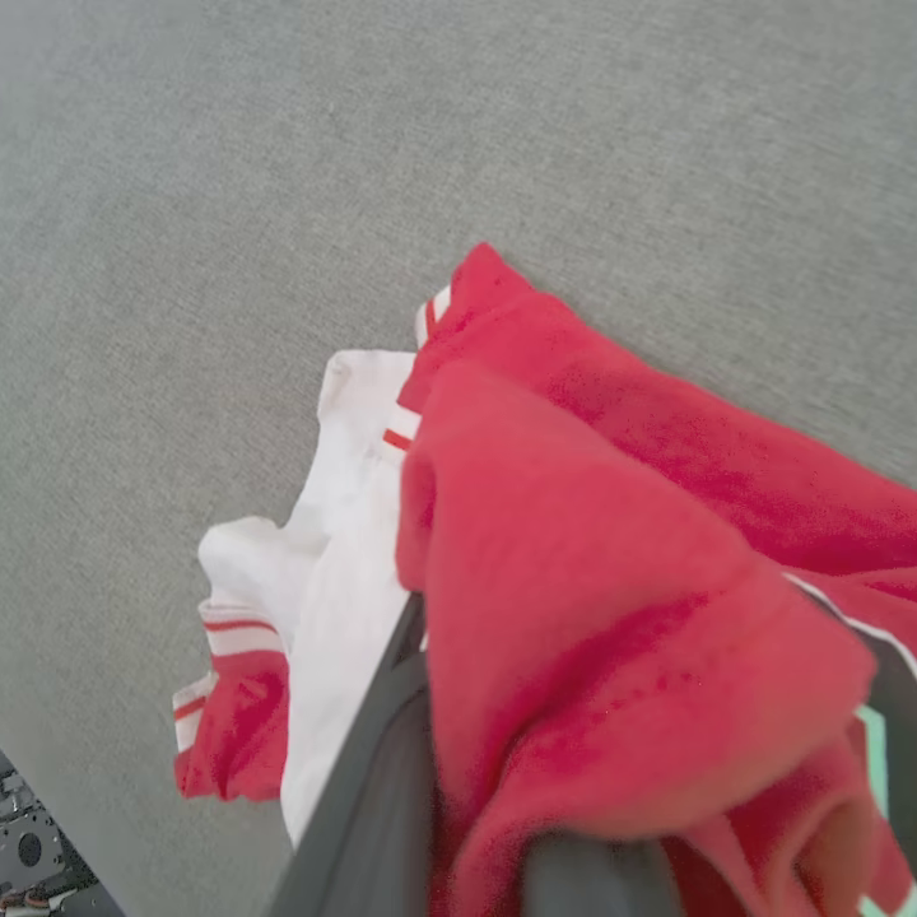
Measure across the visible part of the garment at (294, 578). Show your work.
Actual size ≈ 14.1 cm
Edge pixels: (226, 797), (366, 350)
Apparent size = √((366 - 226)² + (797 - 350)²) = 468 px
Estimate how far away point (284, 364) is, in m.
0.222
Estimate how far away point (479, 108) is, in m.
0.218
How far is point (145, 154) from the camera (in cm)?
27.2
